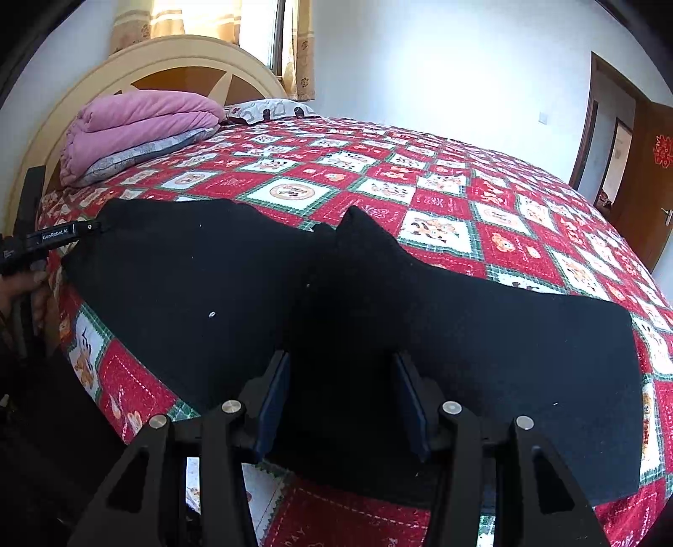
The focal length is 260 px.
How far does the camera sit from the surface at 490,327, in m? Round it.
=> 0.13m
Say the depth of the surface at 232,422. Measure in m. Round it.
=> 0.07m
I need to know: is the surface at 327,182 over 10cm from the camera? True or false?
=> True
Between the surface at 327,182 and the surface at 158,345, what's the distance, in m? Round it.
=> 0.28m
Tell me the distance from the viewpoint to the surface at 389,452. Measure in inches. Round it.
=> 4in
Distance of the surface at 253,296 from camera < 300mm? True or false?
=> True
